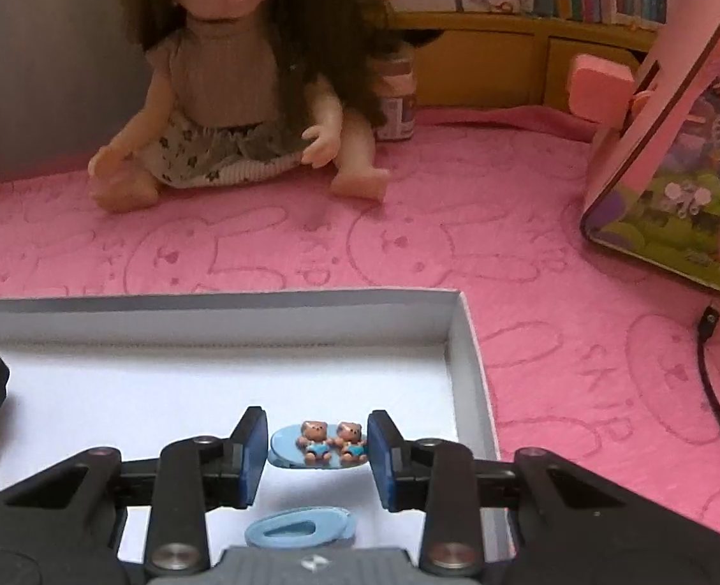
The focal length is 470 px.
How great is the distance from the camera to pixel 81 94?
355mm

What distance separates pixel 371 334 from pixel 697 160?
20.0cm

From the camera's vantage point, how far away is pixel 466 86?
36.9 cm

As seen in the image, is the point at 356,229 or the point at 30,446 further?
the point at 356,229

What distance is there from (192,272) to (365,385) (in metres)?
0.13

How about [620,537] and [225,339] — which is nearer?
[620,537]

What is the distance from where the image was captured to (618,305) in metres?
0.23

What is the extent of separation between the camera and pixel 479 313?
235mm

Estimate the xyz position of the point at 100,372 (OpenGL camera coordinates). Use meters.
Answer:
(-0.130, -0.040, -0.211)

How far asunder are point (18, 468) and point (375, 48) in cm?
33.1

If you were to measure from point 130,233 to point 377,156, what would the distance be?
185 mm

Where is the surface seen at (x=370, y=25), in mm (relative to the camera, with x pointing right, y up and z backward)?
(11, 183, -291)

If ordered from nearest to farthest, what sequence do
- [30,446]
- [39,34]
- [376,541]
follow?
1. [376,541]
2. [30,446]
3. [39,34]

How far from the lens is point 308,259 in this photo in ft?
0.88

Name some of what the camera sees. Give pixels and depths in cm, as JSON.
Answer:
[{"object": "plain blue clip", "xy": [301, 529], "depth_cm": 15.4}]

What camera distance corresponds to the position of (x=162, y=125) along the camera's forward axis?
31.9 cm

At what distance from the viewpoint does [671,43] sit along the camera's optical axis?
205mm

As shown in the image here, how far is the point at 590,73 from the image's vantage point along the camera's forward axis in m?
0.24
